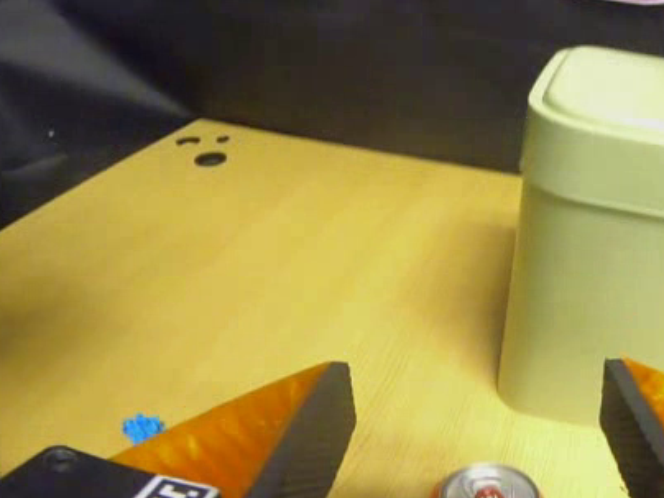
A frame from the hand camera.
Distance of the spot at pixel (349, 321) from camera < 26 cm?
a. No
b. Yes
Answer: a
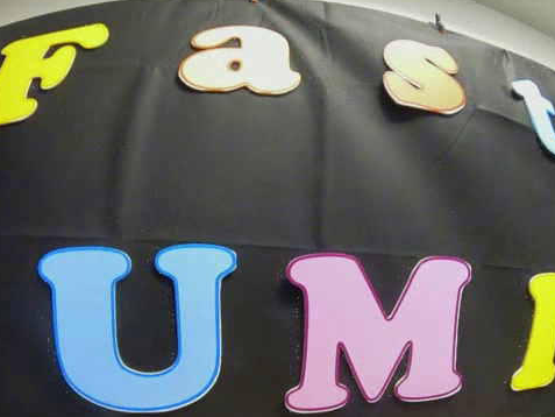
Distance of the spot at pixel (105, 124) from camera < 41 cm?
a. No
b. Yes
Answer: a
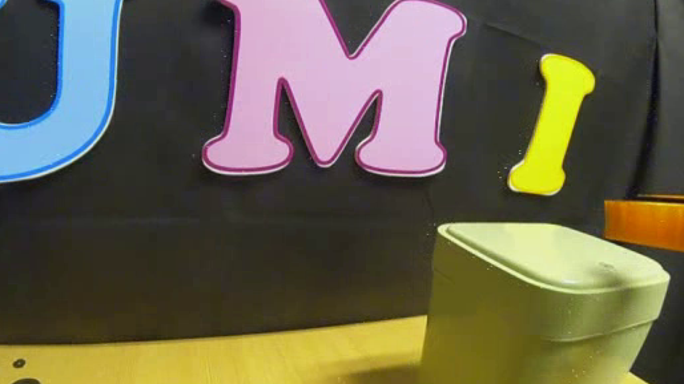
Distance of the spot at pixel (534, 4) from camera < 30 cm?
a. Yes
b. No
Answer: b
